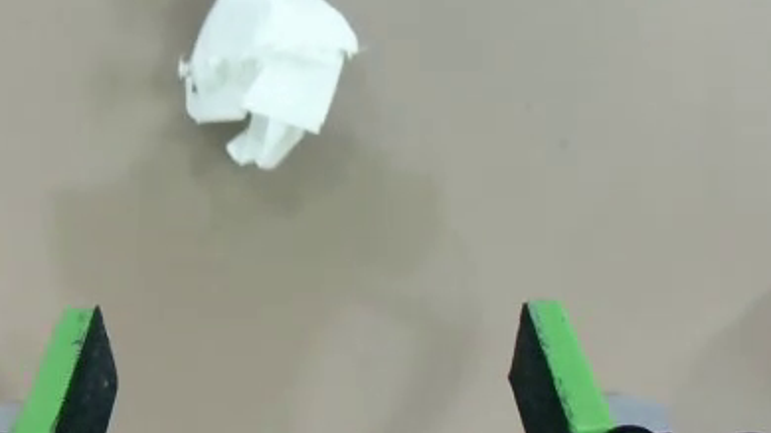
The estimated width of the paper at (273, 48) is 0.058 m.
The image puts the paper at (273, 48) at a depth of 0.261 m.
